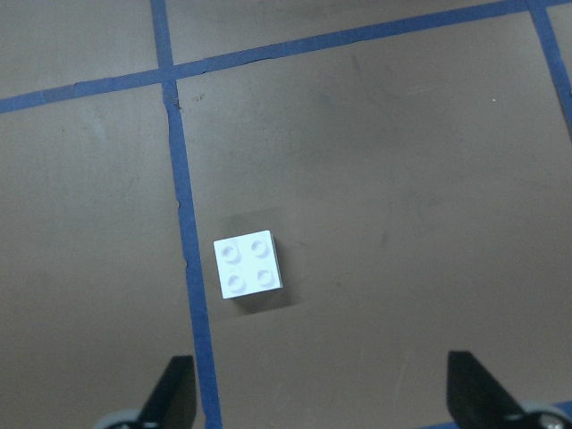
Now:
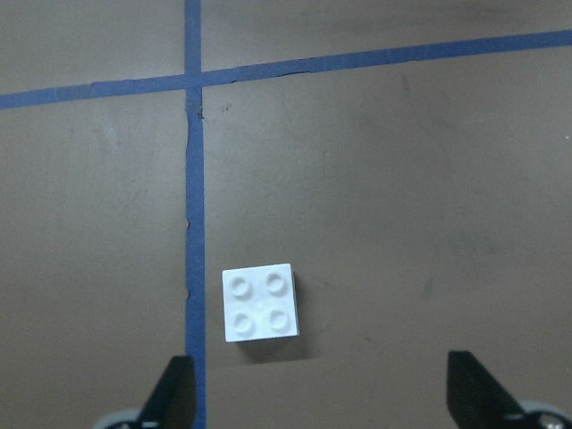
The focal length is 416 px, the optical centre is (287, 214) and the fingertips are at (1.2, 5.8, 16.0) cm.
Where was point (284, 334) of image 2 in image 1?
[270, 287]
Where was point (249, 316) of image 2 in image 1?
[240, 277]
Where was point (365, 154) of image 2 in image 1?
[325, 129]
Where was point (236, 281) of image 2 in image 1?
[226, 249]
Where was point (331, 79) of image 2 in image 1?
[290, 64]
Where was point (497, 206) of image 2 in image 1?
[437, 164]
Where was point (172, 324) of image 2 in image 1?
[177, 290]
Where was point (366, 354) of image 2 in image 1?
[338, 296]
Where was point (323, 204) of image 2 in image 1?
[292, 176]
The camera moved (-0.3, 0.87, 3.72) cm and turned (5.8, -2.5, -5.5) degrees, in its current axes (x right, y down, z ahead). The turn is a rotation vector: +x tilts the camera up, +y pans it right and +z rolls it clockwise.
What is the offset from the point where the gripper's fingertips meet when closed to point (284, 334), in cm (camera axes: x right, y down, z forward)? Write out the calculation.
Match in image 1: (270, 287)
Lens distortion: small
Without the rotation = (270, 287) rotated by (-5.8, 2.5, 5.5) degrees = (279, 330)
Disparity in x = 279 - 284 = -5 px, too small to triangulate
Depth by eye: about 18.1 cm
Right of the camera = (x - centre x) * depth / focal length = (284 - 287) * 18.1 / 416 = -0.1 cm
Down from the camera = (y - centre y) * depth / focal length = (334 - 214) * 18.1 / 416 = 5.2 cm
From the fingertips = (right, down, depth) - fingertips = (-0.1, 5.2, 18.1) - (1.2, 5.8, 16.0) = (-1.3, -0.6, 2.1) cm
Between the fingers? no
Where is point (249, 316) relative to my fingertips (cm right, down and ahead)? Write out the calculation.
Match in image 1: (240, 277)
Lens distortion: small
Without the rotation = (240, 277) rotated by (-5.8, 2.5, 5.5) degrees = (250, 316)
Disparity in x = 250 - 249 = 1 px, too small to triangulate
Depth by eye: about 18.1 cm
Right of the camera = (x - centre x) * depth / focal length = (249 - 287) * 18.1 / 416 = -1.7 cm
Down from the camera = (y - centre y) * depth / focal length = (316 - 214) * 18.1 / 416 = 4.4 cm
From the fingertips = (right, down, depth) - fingertips = (-1.7, 4.4, 18.1) - (1.2, 5.8, 16.0) = (-2.9, -1.4, 2.1) cm
Between the fingers? no
